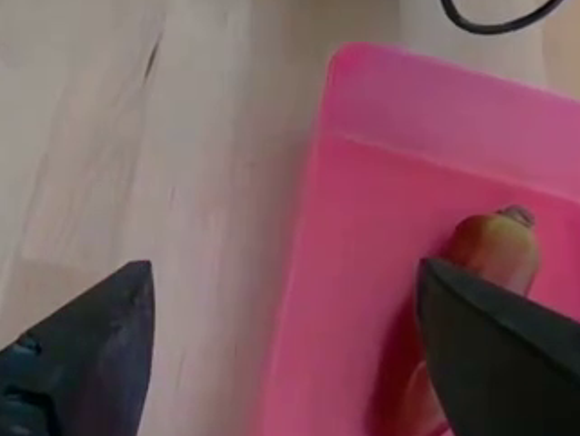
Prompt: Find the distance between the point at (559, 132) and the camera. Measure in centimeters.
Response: 30.0 cm.

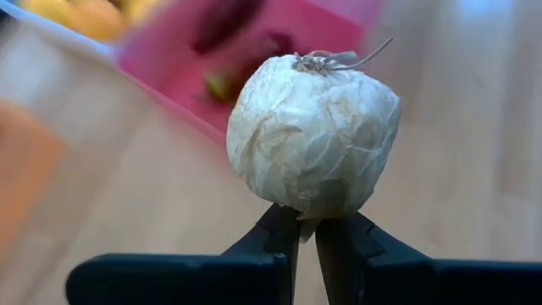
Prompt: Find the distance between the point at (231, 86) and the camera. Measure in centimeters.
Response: 31.1 cm.

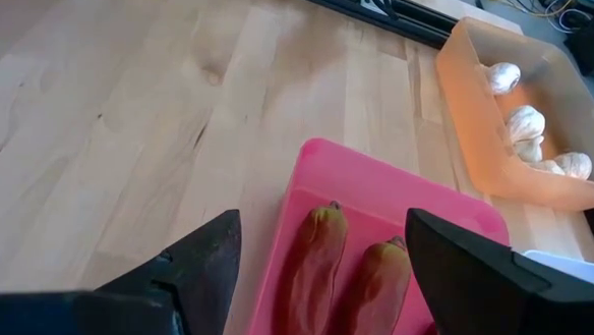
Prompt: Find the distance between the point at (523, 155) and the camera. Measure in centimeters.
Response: 42.5 cm.

